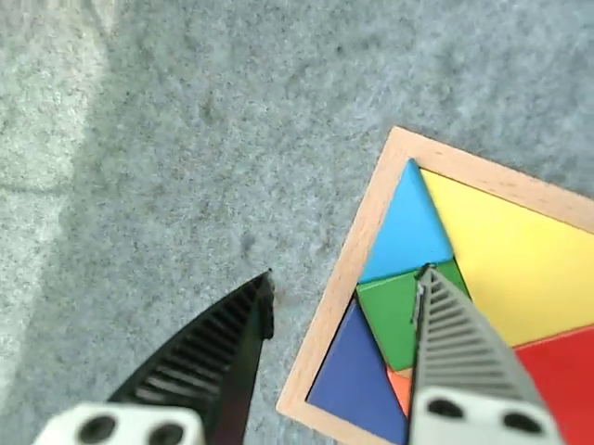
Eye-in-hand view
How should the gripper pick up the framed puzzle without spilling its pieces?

Grip the frame's edge and keep it level

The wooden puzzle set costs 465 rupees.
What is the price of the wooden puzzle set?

465 rupees

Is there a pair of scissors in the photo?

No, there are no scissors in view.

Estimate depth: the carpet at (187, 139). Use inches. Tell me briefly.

6 inches from the camera.

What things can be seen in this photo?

Gripper fingers, a wooden-framed puzzle with colored pieces, and a grey surface

